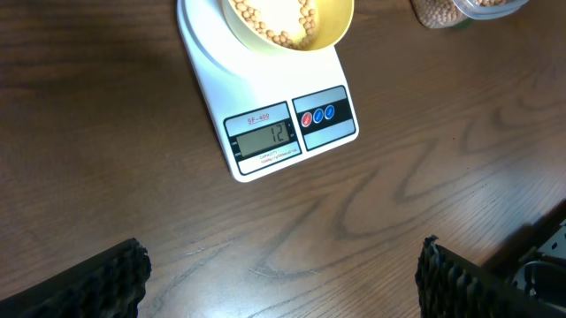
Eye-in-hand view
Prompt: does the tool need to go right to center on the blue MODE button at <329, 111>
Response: Yep

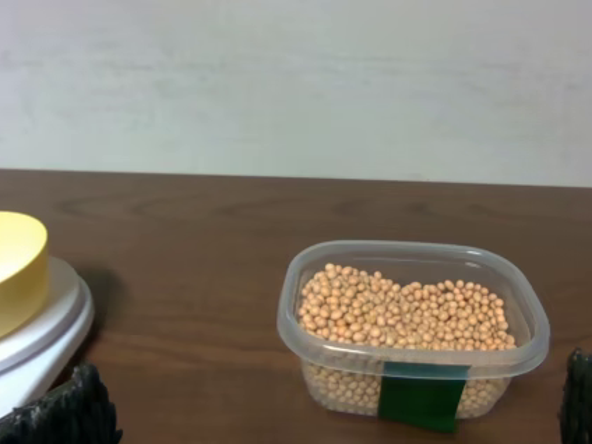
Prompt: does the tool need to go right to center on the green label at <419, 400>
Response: Yep

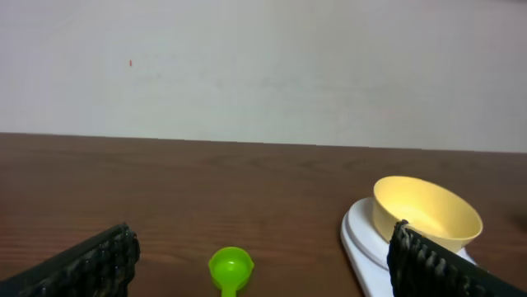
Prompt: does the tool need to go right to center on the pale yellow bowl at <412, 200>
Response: Yep

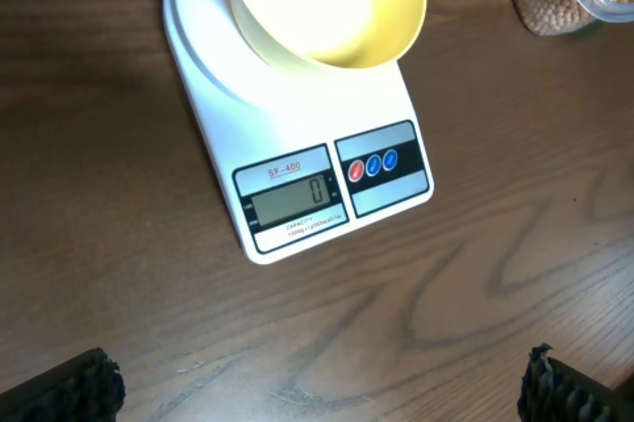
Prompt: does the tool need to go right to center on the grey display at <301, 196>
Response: Nope

